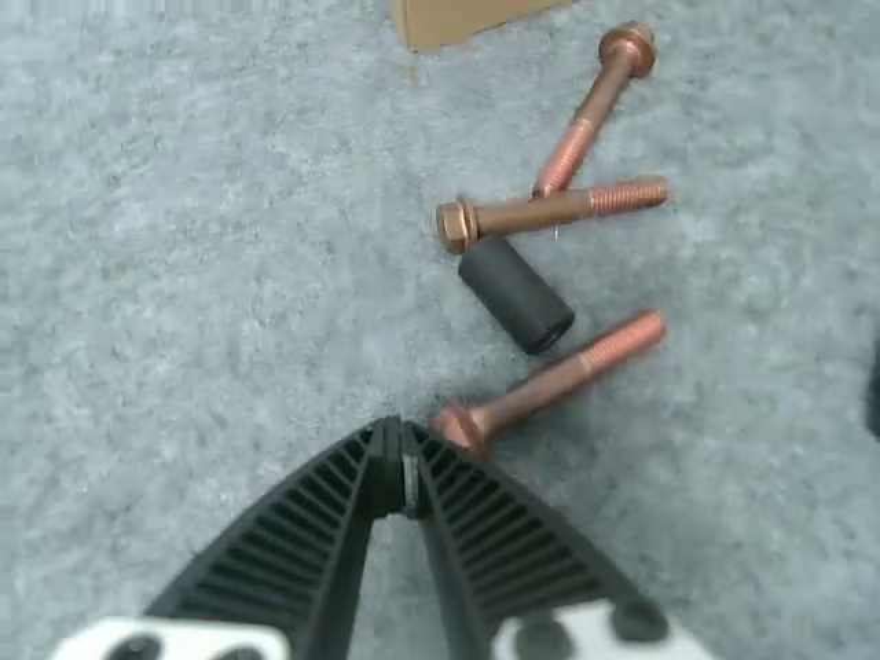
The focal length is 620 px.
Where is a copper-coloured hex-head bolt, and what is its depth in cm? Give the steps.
Location: (462, 223)
Endpoints: (437, 230), (660, 176)
Size in the image = sqrt((660 - 437)^2 + (230 - 176)^2) = 229 px
True size ≈ 7.5 cm
Distance from the camera = focal length * true size / size in the image = 620 * 7.5 / 229 = 20.3 cm
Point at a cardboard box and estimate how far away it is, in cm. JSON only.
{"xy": [429, 24], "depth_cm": 23.2}
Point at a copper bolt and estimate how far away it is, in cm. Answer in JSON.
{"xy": [627, 54], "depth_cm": 21.8}
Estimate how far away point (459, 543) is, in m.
0.094
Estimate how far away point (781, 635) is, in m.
0.151
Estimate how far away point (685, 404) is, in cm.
17.7
